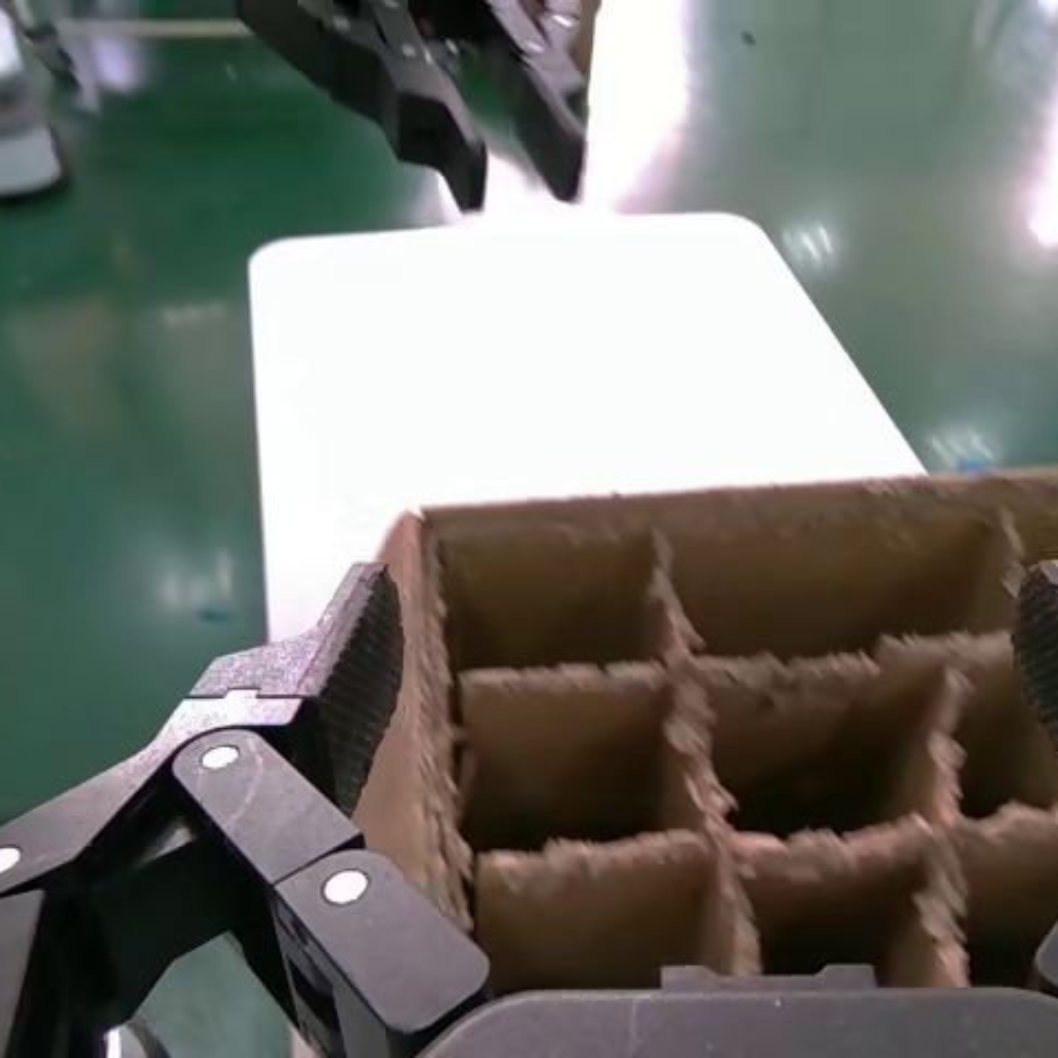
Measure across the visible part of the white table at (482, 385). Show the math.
Physical size ≈ 57.8 cm
Edges: (257, 443), (811, 303)
Size in the image = sqrt((811 - 257)^2 + (443 - 303)^2) = 571 px
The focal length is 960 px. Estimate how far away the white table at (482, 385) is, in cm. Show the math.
Depth = focal length * physical size / size in the image = 960 * 57.8 / 571 = 97.2 cm
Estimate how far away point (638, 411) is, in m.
0.899
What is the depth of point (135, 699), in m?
1.503
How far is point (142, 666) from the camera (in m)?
1.539
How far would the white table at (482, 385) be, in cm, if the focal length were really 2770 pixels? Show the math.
Depth = focal length * physical size / size in the image = 2770 * 57.8 / 571 = 280.4 cm
